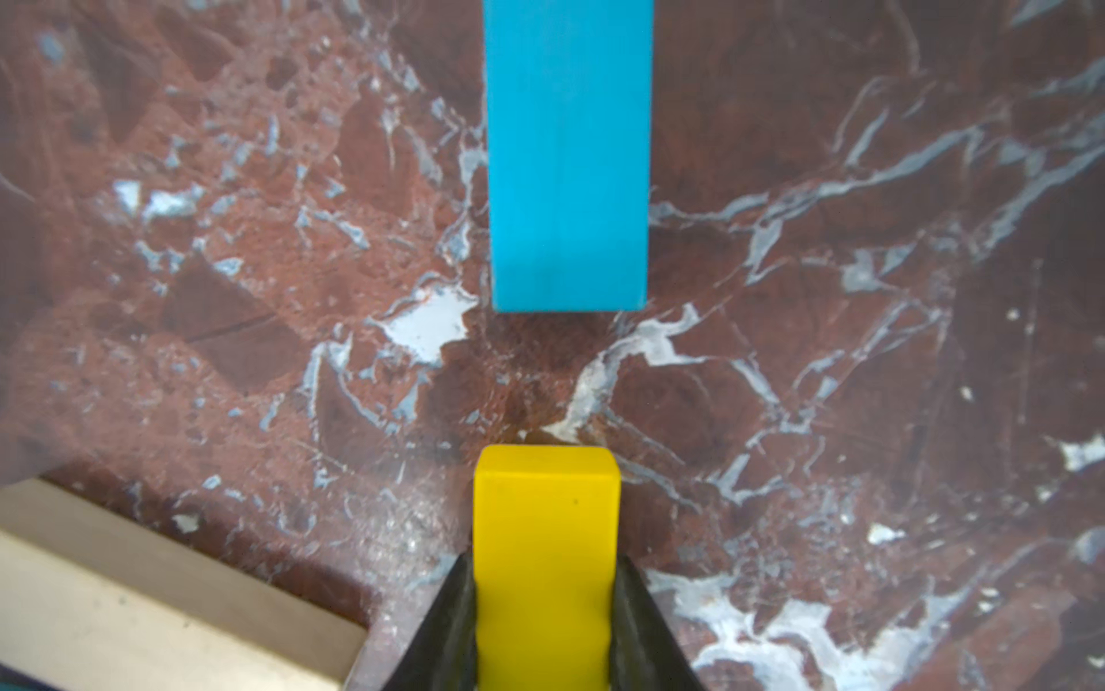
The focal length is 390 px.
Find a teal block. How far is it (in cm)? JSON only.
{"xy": [567, 150], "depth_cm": 7.0}
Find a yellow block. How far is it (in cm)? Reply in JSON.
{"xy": [547, 526], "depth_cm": 8.0}
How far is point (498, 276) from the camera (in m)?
0.073
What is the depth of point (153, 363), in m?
0.091
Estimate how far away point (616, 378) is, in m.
0.090
